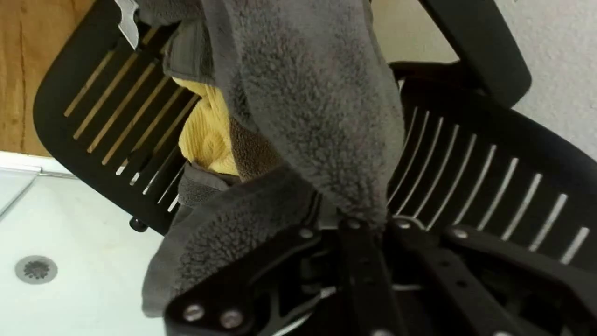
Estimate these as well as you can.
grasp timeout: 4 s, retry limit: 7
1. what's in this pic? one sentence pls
A black gripper is at a bunch of fuzzy grey fabric, with some yellow and brown fabric and black plastic panels around it.
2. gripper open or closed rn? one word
Closed
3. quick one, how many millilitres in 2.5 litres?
2.5 litres is 2500 millilitres.
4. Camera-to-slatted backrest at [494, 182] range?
It's 13.6 inches away.
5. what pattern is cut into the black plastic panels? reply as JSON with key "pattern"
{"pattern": "parallel slots"}
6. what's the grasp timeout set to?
4 s
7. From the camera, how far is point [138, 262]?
Point [138, 262] sits about 45.5 inches away.
